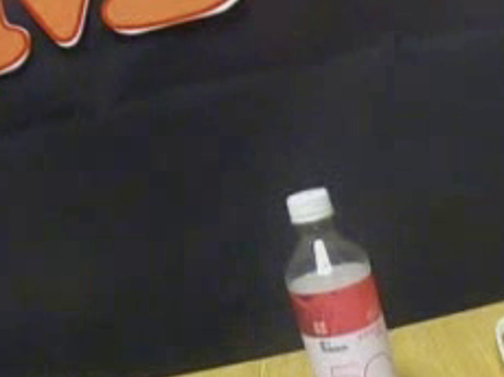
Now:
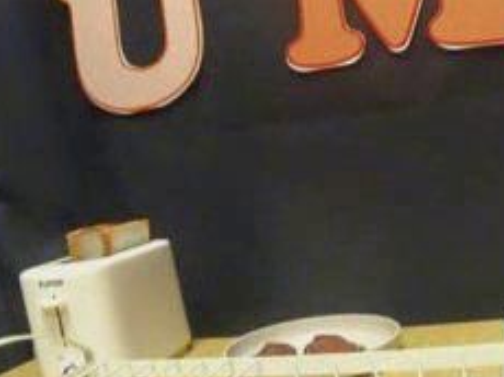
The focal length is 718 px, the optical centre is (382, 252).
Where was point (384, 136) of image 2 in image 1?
[70, 151]
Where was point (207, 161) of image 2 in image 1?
out of view
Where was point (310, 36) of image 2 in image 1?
out of view
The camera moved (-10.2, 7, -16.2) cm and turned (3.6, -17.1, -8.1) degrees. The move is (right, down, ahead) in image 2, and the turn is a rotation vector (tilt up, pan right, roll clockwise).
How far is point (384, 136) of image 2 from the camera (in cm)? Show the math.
Match in image 1: (70, 151)
Lens distortion: too large to triangulate
Estimated depth ≈ 93.2 cm
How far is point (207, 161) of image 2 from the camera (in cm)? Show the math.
Match in image 1: out of view, so can't triangulate
Estimated depth ≈ 100.6 cm
